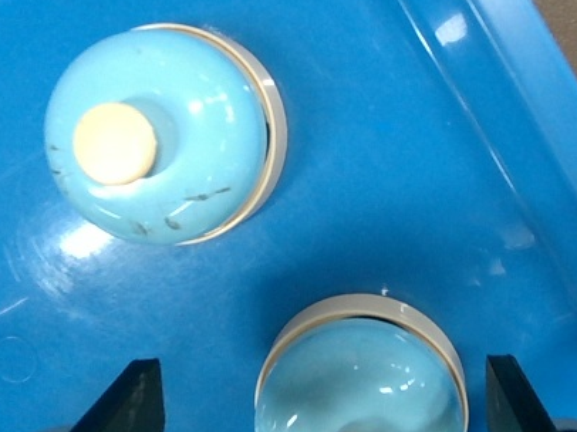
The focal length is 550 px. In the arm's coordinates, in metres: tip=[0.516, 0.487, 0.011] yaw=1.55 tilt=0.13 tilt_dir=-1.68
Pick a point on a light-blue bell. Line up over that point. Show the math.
Light-blue bell: pixel (364, 407)
Going straight down, the gripper lands at: (323, 367)
Offset right in the picture ≈ 0.014 m
Offset up in the picture ≈ -0.002 m
Picture right, in the arm's axes = (cos(yaw), sin(yaw)) = (cos(1.55), sin(1.55)) = (0.021, 1.000)
Picture up, in the arm's axes = (-sin(yaw), cos(yaw)) = (-1.000, 0.021)
Move = offset right × picture right + offset up × picture up = 0.014 × (0.021, 1.000) + (-0.002) × (-1.000, 0.021) = (0.002, 0.014) m
Target = tip + move = (0.516, 0.487) + (0.002, 0.014) = (0.518, 0.501) m
Length of the move = √(0.002² + 0.014²) = 0.014 m
Lined up already (within 0.02 m)? 0.014 < 0.02, so yes
